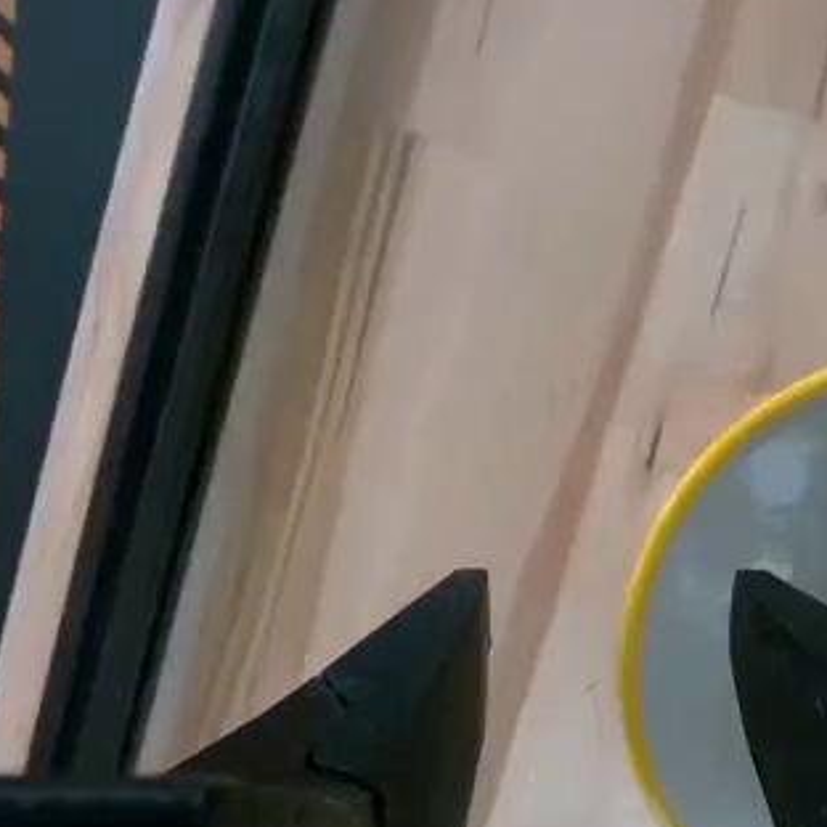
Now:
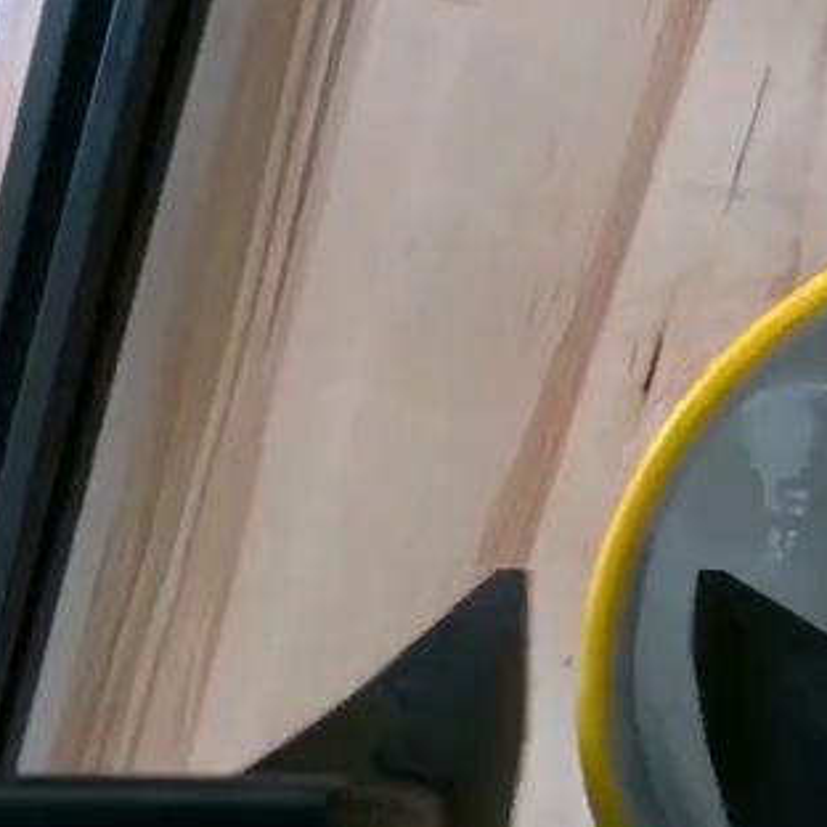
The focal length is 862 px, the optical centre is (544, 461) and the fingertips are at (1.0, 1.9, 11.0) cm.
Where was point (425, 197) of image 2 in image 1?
[471, 300]
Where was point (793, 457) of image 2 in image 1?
[788, 488]
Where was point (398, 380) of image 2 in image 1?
[451, 450]
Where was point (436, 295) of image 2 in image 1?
[480, 383]
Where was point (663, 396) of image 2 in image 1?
[665, 469]
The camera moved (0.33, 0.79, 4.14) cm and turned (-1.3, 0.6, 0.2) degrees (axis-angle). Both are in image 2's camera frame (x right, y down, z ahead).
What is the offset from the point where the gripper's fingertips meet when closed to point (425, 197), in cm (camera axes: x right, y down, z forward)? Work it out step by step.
In image 1: (471, 300)
Lens distortion: small
Corrected for the turn = (471, 300) rotated by (1.3, -0.6, -0.2) degrees = (461, 280)
Shift in y = 280 - 197 = 83 px
Pixels from centre = 280 - 461 = -181 px
Depth = (focal length × move down - pixels from centre × move ahead) / shift = (862 × 0.79 - (-181) × 4.14) / 83 = (680.98 - (-749.34)) / 83 = 1430.32 / 83 = 17.2 cm
Right of the camera = (x - centre x) × depth / focal length = (425 - 544) × 17.2 / 862 = -2.4 cm
Down from the camera = (y - centre y) × depth / focal length = (197 - 461) × 17.2 / 862 = -5.3 cm
From the fingertips = (right, down, depth) - fingertips = (-2.4, -5.3, 17.2) - (1.0, 1.9, 11.0) = (-3.4, -7.2, 6.2) cm
Between the fingers? no
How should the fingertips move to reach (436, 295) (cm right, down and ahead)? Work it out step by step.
In image 1: (480, 383)
Lens distortion: small
Corrected for the turn = (480, 383) rotated by (1.3, -0.6, -0.2) degrees = (470, 363)
Shift in y = 363 - 295 = 68 px
Pixels from centre = 363 - 461 = -98 px
Depth = (focal length × move down - pixels from centre × move ahead) / shift = (862 × 0.79 - (-98) × 4.14) / 68 = (680.98 - (-405.72)) / 68 = 1086.7 / 68 = 16.0 cm
Right of the camera = (x - centre x) × depth / focal length = (436 - 544) × 16.0 / 862 = -2.0 cm
Down from the camera = (y - centre y) × depth / focal length = (295 - 461) × 16.0 / 862 = -3.1 cm
From the fingertips = (right, down, depth) - fingertips = (-2.0, -3.1, 16.0) - (1.0, 1.9, 11.0) = (-3.0, -5.0, 5.0) cm
Between the fingers? no
